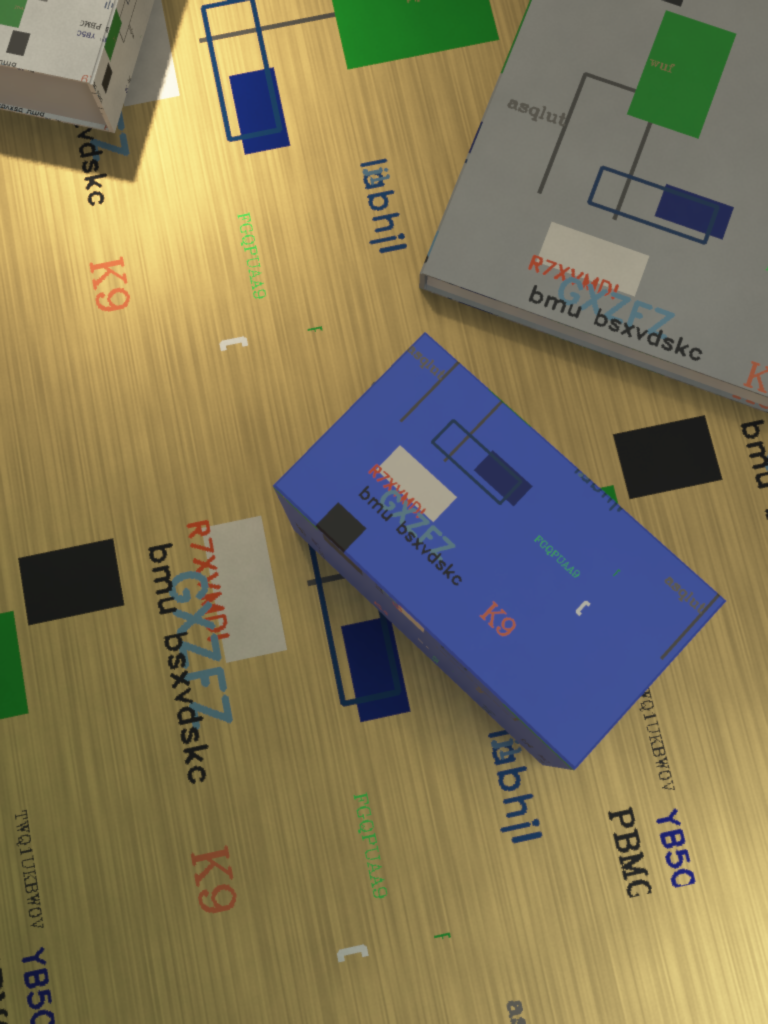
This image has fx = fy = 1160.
Query: Can you estimate how far the box seen at <495, 554> is from the point at <448, 767> in centimeters? Leave out the unit.
Result: 10.1
Query: Can you estimate how far the point at <297, 440> is from the point at <452, 198> in centimeters? Leave out the unit.
Result: 10.9
Query: Can you estimate how far the point at <750, 859> is from the point at <634, 81> in centimeters? Leave out the unit.
Result: 29.3
Query: Can you estimate how far the point at <749, 894> is from the point at <13, 735> in centimeters? Leave out the unit.
Result: 26.7
Query: The point at <750, 859> vs the box seen at <495, 554>: how much deeper into the scene is the first in centimeters? Leave out the unit.
Result: 5.6
Query: Estimate depth: the point at <297, 440>. I need it in centimeters. Leave out the unit.
Result: 43.7
